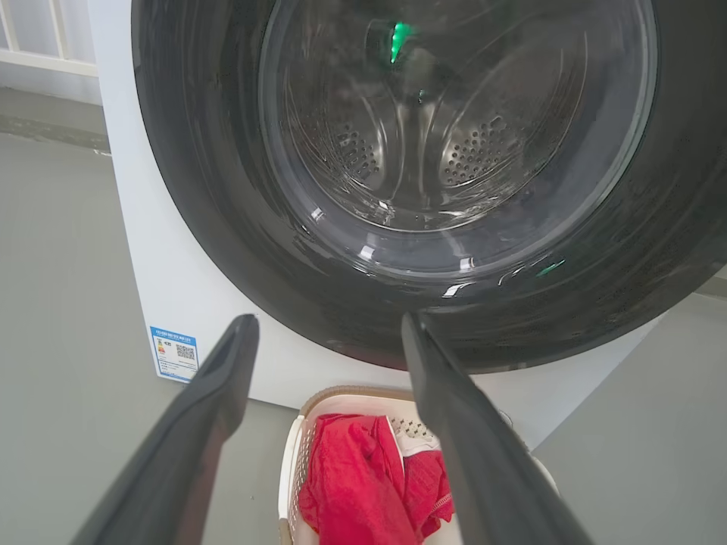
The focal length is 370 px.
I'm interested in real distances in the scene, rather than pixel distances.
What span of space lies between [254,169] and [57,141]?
1.15m

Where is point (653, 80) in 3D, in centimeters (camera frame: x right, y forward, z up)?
(20.7, 27.1, 13.7)

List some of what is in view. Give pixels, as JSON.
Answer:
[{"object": "perforated steel drum", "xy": [480, 152]}]

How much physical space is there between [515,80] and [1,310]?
873 millimetres

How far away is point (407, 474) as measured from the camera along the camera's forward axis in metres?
0.46

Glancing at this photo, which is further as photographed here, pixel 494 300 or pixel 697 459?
pixel 697 459

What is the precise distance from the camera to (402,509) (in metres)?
0.41

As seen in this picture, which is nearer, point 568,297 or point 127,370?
point 568,297

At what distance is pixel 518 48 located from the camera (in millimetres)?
302

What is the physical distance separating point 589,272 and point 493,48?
8.43 inches

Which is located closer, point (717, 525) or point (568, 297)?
point (568, 297)

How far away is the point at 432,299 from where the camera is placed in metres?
0.40

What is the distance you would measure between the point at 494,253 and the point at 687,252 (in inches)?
5.96

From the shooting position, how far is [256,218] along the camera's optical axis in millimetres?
367

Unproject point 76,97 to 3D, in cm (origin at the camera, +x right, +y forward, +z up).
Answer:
(-88.4, 102.8, 54.2)

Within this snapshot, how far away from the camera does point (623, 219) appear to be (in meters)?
0.33

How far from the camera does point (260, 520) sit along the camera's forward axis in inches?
18.38

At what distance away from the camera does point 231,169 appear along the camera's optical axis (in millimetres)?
342
